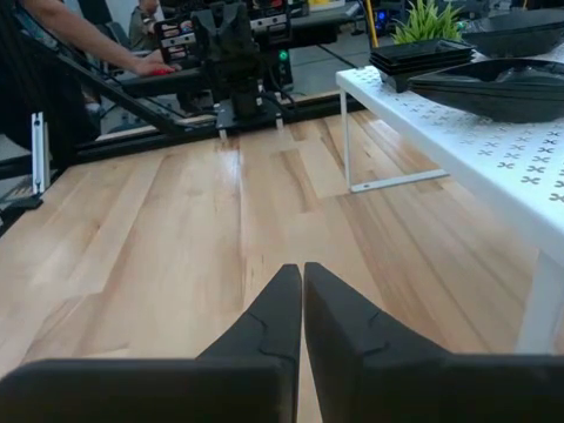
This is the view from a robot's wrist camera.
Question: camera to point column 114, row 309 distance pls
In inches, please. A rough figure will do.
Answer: 13in

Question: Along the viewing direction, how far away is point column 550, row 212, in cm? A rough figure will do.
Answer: 14cm

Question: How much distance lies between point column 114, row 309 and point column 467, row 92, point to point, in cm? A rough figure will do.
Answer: 32cm

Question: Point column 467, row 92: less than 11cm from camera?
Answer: no

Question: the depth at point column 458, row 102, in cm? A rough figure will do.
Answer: 21cm

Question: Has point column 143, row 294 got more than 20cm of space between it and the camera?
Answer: yes

